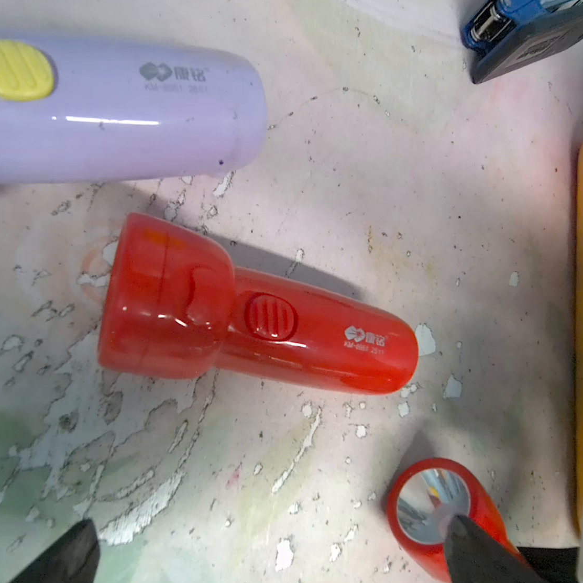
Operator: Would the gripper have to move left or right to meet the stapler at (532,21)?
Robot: Right
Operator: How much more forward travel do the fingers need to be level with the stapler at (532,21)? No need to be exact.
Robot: ~0.19 m
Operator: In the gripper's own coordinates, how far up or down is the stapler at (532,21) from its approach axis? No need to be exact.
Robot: Up: 0.14 m
